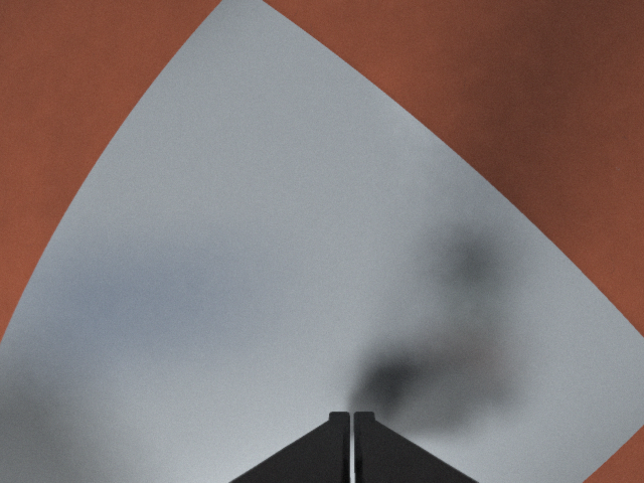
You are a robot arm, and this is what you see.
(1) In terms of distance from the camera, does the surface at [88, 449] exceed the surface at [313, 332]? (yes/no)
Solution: yes
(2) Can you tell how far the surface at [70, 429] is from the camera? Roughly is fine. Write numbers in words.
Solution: two hundred nine millimetres
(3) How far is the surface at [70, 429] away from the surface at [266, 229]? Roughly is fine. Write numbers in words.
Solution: one hundred sixty-seven millimetres
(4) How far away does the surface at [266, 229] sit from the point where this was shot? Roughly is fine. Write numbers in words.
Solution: one hundred seventy-two millimetres
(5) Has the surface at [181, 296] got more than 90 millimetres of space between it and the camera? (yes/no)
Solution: yes
